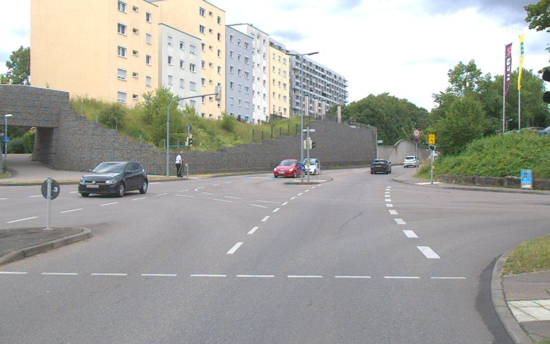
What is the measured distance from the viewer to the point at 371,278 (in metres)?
8.41

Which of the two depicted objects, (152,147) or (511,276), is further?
(152,147)

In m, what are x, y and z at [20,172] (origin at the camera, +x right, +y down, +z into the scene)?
(-18.87, 0.03, 44.93)

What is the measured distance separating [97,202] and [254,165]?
129 feet

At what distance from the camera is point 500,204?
23.3 m

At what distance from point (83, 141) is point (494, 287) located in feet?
143

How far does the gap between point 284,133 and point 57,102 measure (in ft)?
99.2

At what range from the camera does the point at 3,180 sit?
38203 millimetres

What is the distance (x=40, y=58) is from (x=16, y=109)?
30.4 meters

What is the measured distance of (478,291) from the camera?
25.0 ft

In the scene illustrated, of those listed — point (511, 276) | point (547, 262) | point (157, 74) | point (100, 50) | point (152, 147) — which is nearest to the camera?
point (511, 276)

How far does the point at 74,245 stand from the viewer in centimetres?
1158

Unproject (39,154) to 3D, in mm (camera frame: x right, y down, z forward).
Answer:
(-20484, -1497, 52723)

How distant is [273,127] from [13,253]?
65.3 m

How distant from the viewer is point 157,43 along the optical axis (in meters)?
79.4

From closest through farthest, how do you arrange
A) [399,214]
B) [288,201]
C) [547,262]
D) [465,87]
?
[547,262], [399,214], [288,201], [465,87]

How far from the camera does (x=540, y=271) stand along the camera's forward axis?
8759 mm

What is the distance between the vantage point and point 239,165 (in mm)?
58498

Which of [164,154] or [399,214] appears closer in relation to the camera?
[399,214]

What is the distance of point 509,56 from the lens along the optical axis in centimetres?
4680

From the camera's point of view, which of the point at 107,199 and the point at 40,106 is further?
the point at 40,106

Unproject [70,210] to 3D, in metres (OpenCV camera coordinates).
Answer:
(-6.33, 1.15, 18.69)

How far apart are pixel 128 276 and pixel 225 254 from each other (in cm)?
235
